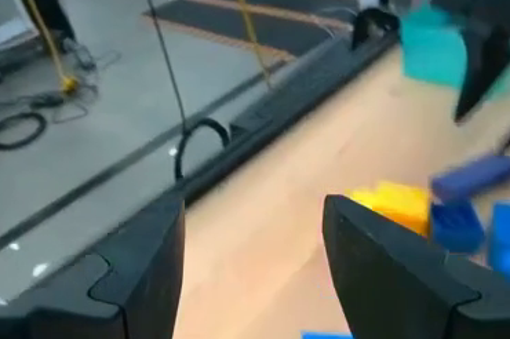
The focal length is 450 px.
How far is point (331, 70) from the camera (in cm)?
54.7
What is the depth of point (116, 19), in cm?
341.5
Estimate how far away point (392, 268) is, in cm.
7.3
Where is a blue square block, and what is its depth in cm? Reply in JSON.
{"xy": [456, 228], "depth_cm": 31.7}
